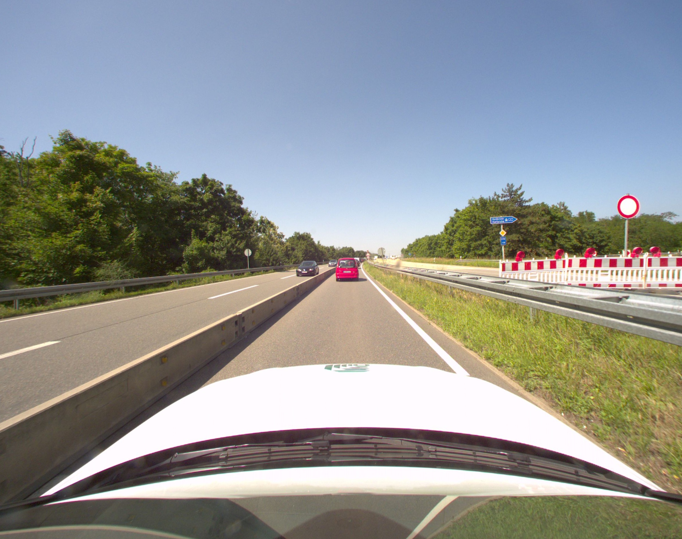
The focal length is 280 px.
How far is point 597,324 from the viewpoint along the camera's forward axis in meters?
3.45

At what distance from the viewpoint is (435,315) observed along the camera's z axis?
22.1ft

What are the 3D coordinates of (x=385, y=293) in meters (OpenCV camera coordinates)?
(1.98, 1.04, 12.37)

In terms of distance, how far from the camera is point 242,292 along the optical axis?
530 inches

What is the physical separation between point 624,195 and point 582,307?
8318 mm

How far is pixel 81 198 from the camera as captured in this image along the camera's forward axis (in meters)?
16.3

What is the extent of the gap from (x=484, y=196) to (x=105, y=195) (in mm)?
48905

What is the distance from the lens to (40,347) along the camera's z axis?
5.23 m

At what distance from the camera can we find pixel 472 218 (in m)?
46.3

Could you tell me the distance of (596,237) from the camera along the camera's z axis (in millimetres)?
54901

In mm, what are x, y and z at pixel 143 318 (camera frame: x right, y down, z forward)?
(-5431, 1321, 7721)

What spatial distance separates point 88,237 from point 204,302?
10.9 metres

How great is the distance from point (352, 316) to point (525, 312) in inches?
155

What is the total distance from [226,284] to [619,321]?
1863 cm

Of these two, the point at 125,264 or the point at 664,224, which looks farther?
the point at 664,224

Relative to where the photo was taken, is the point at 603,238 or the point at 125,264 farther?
the point at 603,238

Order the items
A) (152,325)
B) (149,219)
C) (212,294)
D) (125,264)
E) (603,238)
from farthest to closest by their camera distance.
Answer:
(603,238)
(149,219)
(125,264)
(212,294)
(152,325)

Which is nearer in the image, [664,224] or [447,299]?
[447,299]

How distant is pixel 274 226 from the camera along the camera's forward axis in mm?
50927

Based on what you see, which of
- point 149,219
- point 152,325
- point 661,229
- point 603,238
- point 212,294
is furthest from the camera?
point 661,229

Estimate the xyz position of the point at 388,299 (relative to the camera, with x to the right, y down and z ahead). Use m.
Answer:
(1.83, 1.11, 10.58)

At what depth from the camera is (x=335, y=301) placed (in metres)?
10.2

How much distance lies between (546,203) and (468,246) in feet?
50.5
